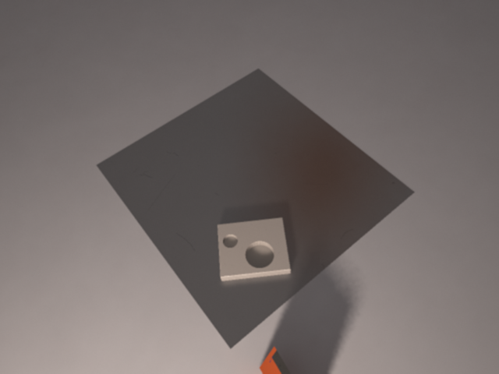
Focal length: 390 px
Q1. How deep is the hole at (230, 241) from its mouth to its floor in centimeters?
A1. 0.6 cm.

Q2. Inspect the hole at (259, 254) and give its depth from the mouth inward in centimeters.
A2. 1.1 cm.

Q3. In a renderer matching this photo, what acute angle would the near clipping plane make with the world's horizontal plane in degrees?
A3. 33°.

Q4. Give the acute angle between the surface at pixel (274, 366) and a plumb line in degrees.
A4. 17°.

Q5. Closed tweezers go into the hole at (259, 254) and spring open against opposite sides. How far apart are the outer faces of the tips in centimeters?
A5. 3.3 cm.

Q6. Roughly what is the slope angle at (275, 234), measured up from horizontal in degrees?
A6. 0°.

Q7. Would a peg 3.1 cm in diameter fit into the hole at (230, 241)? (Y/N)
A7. N.

